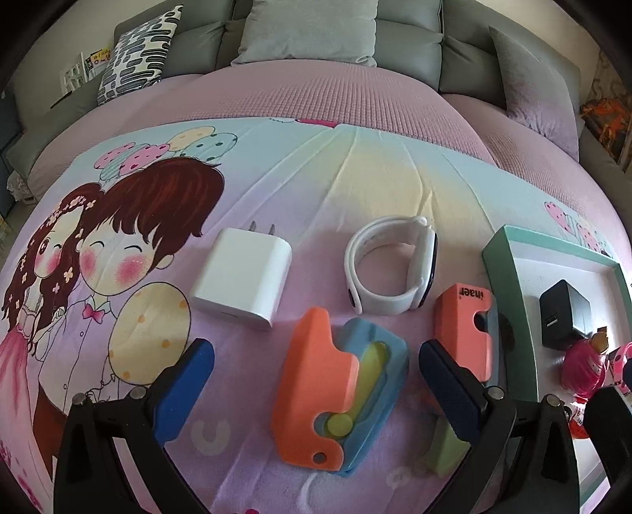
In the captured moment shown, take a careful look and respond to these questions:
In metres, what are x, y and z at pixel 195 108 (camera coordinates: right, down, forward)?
(-0.200, -0.273, 0.302)

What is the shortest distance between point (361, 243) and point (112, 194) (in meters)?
0.235

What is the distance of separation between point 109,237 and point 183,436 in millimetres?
158

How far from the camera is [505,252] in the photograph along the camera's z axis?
0.117 m

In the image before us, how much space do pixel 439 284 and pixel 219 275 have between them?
0.125 m

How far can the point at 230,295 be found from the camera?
10.4 cm

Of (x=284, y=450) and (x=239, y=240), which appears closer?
(x=284, y=450)

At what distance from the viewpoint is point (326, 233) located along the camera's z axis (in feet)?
0.494

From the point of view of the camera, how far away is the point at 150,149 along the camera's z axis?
0.209m

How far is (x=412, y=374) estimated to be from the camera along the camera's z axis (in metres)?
0.110

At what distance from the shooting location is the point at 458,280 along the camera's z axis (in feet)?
0.451

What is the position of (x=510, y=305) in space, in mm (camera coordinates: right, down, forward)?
(116, 19, 109)

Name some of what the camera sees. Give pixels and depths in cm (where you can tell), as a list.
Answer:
- cartoon-print sheet (276, 189): 16.9 cm
- grey sofa (410, 35)

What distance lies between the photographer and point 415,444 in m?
0.091

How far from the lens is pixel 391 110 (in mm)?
298

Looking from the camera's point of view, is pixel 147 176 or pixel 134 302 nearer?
pixel 134 302

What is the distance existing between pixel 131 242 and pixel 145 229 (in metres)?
0.015

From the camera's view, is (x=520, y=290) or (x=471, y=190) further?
(x=471, y=190)
